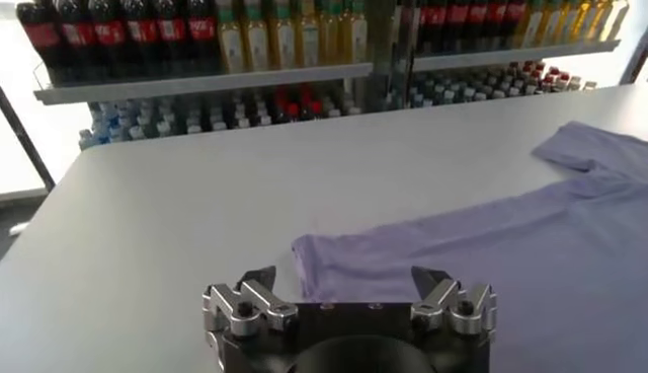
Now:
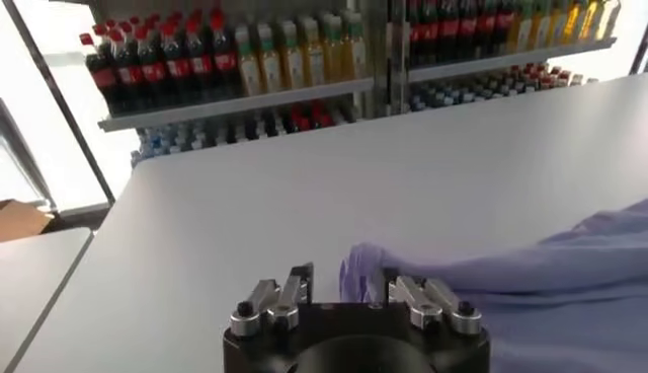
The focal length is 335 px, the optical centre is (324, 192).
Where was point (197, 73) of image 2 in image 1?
[167, 40]
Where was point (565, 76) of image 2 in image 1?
[566, 77]
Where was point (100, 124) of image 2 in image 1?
[38, 94]
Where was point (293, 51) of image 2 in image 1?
[283, 23]
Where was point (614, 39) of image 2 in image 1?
[617, 42]
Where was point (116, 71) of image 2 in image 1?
[60, 27]
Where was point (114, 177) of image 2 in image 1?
[62, 158]
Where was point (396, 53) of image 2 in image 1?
[402, 37]
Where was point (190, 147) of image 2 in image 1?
[155, 130]
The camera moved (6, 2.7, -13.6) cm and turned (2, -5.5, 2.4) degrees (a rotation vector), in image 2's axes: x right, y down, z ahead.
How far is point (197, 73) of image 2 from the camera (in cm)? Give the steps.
In image 1: (167, 40)
Lens distortion: small
Corrected for the turn = (167, 40) rotated by (-2, 5.5, -2.4) degrees = (201, 65)
Disparity in y = 65 - 73 = -8 px, too small to triangulate
Depth: about 102.9 cm
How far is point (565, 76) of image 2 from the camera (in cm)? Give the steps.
In image 1: (566, 77)
Lens distortion: small
Corrected for the turn = (566, 77) rotated by (-2, 5.5, -2.4) degrees = (610, 70)
Disparity in x = 610 - 565 = 45 px
Pixels from centre = 610 - 324 = 286 px
Depth = (focal length * move right - pixels from centre * move ahead) / disparity = (335 * 6 - 286 * (-13.6)) / 45 = (2010 - (-3889.6)) / 45 = 5899.6 / 45 = 131.1 cm
